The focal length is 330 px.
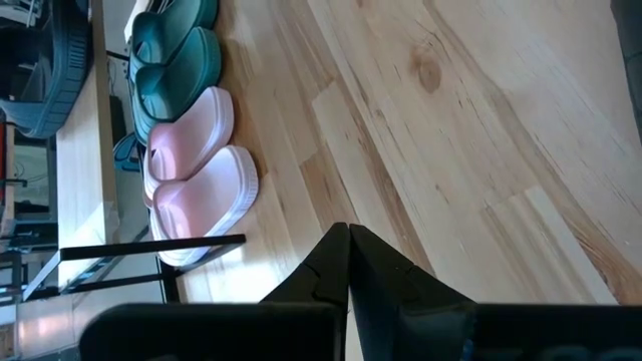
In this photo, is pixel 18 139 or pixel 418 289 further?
pixel 18 139

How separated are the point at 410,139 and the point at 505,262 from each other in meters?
0.109

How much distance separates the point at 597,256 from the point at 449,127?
116 mm

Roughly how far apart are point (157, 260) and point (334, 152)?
36.9 cm

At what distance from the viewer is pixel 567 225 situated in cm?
18.7

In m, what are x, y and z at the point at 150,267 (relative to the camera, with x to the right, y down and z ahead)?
(-0.274, 0.133, 0.513)

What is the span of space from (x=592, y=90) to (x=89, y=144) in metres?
0.430

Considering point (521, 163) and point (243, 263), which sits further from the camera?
point (243, 263)

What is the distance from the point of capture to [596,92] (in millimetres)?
181

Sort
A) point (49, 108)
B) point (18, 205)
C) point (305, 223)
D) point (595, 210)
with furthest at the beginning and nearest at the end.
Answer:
1. point (18, 205)
2. point (49, 108)
3. point (305, 223)
4. point (595, 210)

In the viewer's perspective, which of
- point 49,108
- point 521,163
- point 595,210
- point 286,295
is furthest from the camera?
point 49,108

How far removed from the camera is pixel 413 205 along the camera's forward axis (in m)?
0.252

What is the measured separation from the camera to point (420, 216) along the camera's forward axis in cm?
24.7

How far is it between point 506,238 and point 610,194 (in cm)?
5.9

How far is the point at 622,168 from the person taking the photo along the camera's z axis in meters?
0.172

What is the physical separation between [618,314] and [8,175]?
3611 mm

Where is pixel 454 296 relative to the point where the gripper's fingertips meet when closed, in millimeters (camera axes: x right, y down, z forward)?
(15, 2, -48)

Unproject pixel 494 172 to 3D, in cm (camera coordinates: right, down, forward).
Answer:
(11.3, -0.7, 21.4)

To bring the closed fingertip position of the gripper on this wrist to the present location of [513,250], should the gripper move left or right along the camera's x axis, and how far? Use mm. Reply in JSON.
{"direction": "right", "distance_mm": 110}

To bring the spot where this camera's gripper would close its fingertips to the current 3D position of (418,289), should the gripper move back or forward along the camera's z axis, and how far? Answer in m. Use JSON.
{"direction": "back", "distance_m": 0.046}

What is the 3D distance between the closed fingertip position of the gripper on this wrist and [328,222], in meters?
0.200

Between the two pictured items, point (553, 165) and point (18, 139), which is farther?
point (18, 139)

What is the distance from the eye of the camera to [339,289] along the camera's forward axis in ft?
0.207

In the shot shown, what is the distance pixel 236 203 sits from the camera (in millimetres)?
369

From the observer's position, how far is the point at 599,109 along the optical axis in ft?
0.589

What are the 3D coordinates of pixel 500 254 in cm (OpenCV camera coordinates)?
(11.5, 4.6, 20.9)

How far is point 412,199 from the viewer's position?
25.2 centimetres
